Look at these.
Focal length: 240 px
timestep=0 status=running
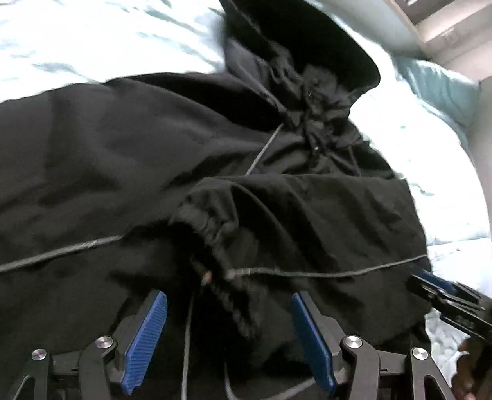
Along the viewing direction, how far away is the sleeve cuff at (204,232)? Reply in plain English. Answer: Roughly 11.7 cm from the viewpoint.
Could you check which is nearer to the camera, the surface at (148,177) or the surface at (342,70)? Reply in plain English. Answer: The surface at (148,177) is closer to the camera.
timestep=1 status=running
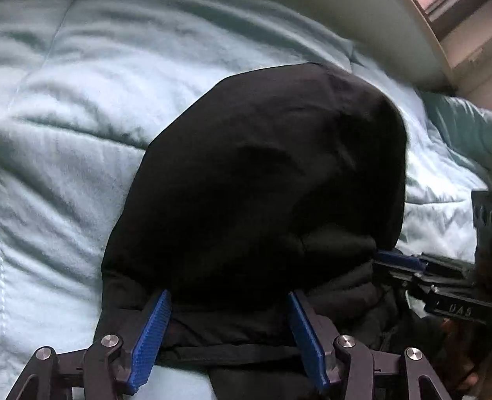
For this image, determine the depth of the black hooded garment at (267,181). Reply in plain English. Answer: 10.0 cm, roughly.
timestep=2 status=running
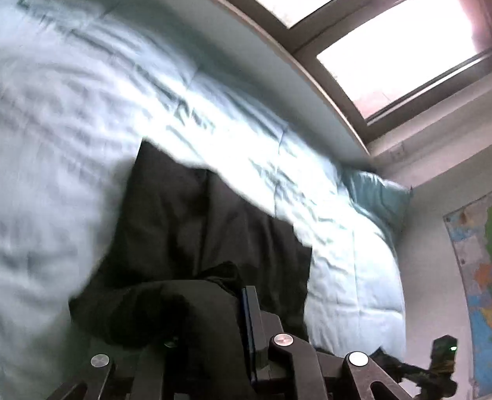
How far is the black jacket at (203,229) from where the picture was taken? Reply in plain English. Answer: About 36.0 cm from the camera.
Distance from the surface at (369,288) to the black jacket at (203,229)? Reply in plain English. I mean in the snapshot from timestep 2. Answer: Roughly 64.3 cm in a straight line.
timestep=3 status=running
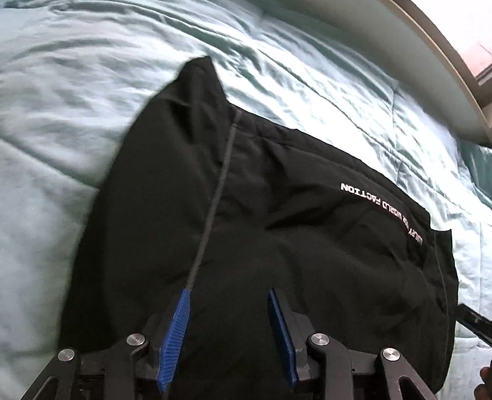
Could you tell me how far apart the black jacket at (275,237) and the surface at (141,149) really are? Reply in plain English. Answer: Estimated: 12.2 cm.
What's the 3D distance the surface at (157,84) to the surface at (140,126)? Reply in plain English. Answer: About 10.5 cm.
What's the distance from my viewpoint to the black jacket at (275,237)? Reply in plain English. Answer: The camera is 18.5 cm from the black jacket at (275,237).
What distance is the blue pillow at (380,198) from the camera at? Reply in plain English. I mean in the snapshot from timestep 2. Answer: 95.4 cm.
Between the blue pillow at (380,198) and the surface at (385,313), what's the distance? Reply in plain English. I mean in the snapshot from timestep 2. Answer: Roughly 50.2 cm in a straight line.
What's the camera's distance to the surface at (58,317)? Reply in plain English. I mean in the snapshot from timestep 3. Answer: Looks like 13.1 cm.
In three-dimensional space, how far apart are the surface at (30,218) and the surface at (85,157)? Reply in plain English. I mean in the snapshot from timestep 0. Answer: Estimated: 4.8 cm.
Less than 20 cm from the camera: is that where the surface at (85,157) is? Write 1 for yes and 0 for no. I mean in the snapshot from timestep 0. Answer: 1
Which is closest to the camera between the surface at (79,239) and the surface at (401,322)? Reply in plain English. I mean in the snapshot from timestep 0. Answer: The surface at (79,239), it seems.
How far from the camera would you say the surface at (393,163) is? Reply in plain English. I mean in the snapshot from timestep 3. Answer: It's 39.1 cm away.
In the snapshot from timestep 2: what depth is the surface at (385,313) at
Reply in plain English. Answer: That's 66.5 cm.
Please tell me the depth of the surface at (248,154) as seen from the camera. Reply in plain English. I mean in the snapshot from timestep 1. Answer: Roughly 9.5 cm from the viewpoint.
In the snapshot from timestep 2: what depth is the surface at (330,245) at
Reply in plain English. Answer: Around 72.9 cm.
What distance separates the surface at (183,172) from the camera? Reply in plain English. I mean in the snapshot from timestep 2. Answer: 40.5 cm or so.
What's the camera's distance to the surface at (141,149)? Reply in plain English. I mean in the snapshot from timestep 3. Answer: The depth is 16.3 cm.
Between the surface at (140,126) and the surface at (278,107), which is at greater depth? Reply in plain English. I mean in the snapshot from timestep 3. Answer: The surface at (278,107), by depth.
